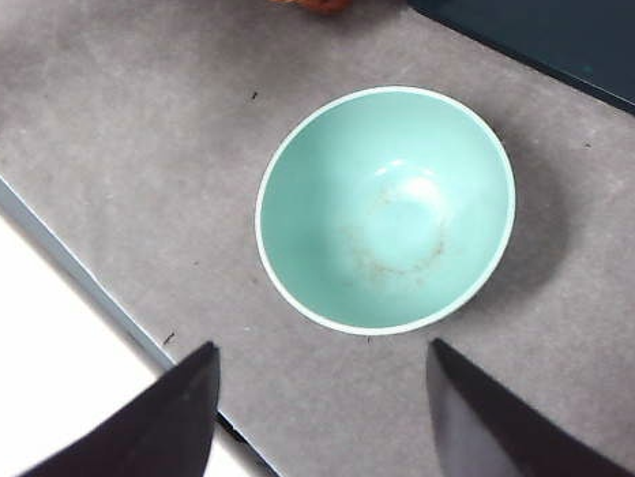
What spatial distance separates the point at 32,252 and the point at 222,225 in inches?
5.44

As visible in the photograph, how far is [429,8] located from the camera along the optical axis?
0.355 meters

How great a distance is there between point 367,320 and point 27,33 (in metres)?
0.372

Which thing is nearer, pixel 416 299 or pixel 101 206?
pixel 416 299

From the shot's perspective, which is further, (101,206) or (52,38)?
(52,38)

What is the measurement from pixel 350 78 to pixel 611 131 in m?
0.146

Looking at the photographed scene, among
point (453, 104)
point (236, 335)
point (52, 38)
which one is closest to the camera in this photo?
point (453, 104)

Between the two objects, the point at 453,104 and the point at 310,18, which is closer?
the point at 453,104

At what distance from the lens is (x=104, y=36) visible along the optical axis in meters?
0.443

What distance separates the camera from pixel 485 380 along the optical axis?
102 mm

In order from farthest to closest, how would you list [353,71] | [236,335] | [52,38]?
[52,38], [353,71], [236,335]

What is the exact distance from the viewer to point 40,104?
17.45 inches

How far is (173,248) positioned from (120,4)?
0.202m

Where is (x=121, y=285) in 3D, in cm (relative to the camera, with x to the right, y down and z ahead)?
(-11.8, 2.8, 37.4)

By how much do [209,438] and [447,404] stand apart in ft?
0.144

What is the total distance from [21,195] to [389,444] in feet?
0.976

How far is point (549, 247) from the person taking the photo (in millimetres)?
300

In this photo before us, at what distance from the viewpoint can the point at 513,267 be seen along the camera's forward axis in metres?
0.303

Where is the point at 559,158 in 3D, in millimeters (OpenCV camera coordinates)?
(123, -41, 311)

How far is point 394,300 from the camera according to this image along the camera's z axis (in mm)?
301

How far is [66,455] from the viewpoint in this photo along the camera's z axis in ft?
0.270

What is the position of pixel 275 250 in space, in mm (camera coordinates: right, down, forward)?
(-20, 6, 295)

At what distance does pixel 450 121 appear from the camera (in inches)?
11.43
